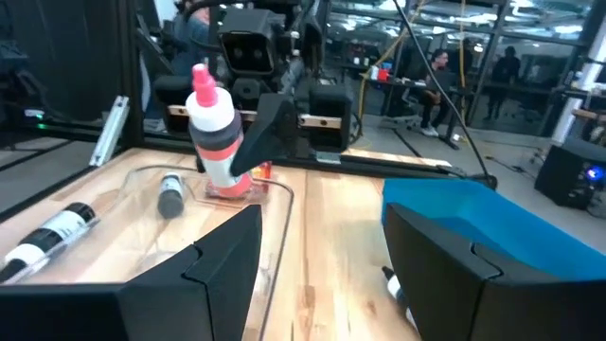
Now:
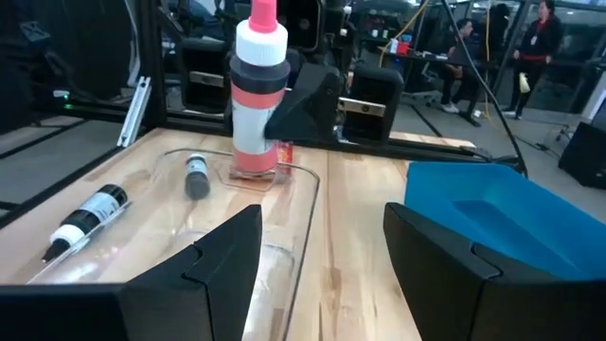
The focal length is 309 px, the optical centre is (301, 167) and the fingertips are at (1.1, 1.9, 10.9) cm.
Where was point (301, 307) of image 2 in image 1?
[273, 326]
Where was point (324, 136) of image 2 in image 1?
[291, 153]
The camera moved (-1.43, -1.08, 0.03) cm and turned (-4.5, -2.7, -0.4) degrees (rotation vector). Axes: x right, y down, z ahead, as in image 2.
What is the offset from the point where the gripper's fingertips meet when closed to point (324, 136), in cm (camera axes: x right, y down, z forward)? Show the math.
In image 1: (291, 153)
Lens distortion: small
Corrected for the turn = (291, 153) rotated by (4.5, 2.7, 0.4) degrees = (306, 129)
Shift in x = 306 − 324 = -18 px
Pixels from centre = 306 − 301 = 5 px
Depth = (focal length × move right − pixels from centre × move ahead) / shift = (309 × (-1.43) − 5 × 0.03) / (-18) = (-441.87 − 0.15) / (-18) = -442.02 / (-18) = 24.6 cm
Right of the camera = (x − centre x) × depth / focal length = (324 − 301) × 24.6 / 309 = 1.8 cm
Down from the camera = (y − centre y) × depth / focal length = (136 − 167) × 24.6 / 309 = -2.5 cm
From the fingertips = (right, down, depth) − fingertips = (1.8, -2.5, 24.6) − (1.1, 1.9, 10.9) = (0.7, -4.4, 13.7) cm
Is that point where the fingertips would close? no
